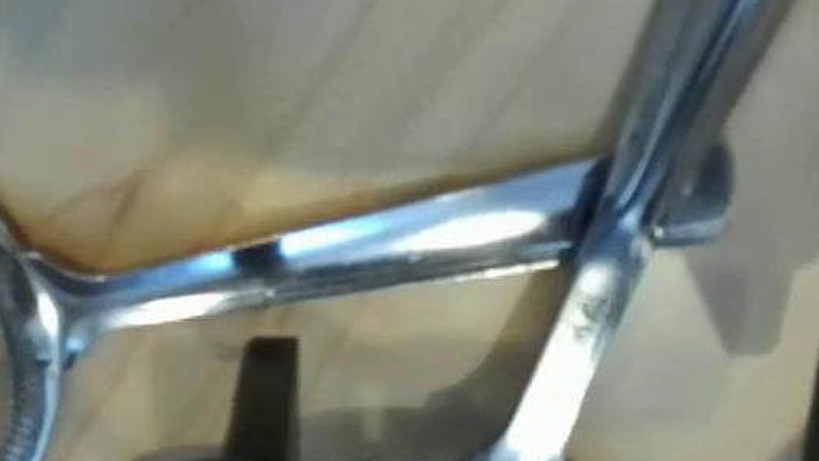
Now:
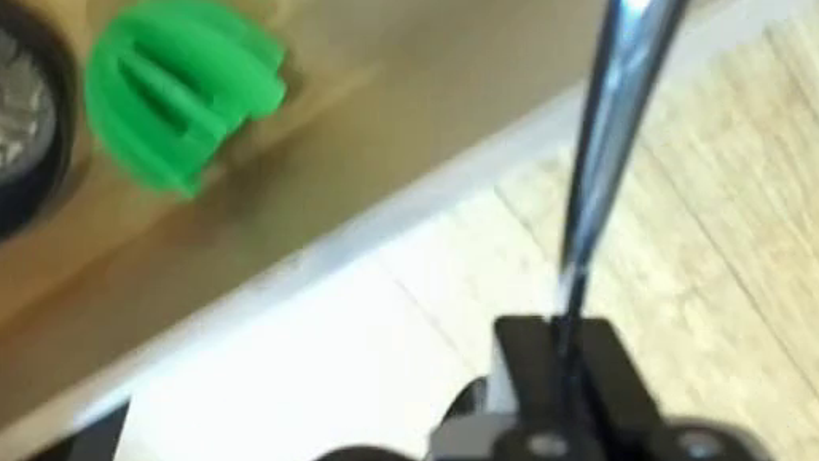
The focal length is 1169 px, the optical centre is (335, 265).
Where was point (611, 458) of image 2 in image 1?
on the gripper
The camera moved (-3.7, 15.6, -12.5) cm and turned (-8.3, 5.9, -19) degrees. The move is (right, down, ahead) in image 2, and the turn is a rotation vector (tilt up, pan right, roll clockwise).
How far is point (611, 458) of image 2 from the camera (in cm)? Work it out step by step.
Match in image 1: it moves with the camera, so can't triangulate
Estimated depth ≈ 13.7 cm
